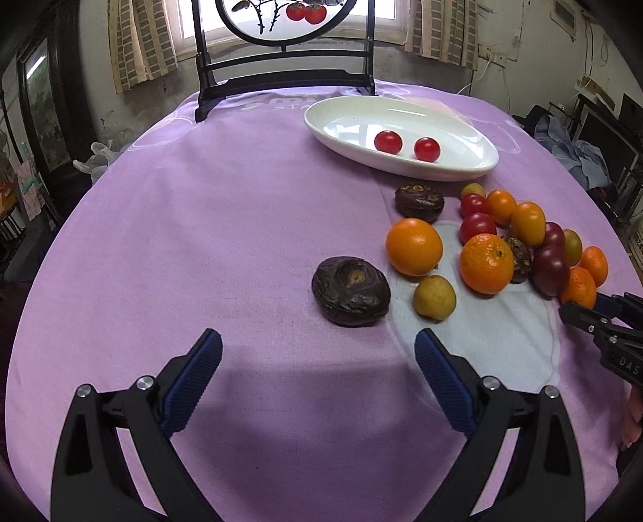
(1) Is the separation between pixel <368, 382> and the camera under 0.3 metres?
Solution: Yes.
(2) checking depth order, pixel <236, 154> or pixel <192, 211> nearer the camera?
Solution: Pixel <192, 211> is closer to the camera.
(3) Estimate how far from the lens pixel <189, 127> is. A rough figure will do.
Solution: 0.35 metres.
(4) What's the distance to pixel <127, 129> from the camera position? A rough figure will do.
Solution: 0.90 metres from the camera.
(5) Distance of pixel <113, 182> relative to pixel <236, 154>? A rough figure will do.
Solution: I'd say 0.20 metres.
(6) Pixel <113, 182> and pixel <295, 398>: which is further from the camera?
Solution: It would be pixel <113, 182>.
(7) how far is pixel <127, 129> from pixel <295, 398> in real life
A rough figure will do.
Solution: Around 1.54 metres, point to point.
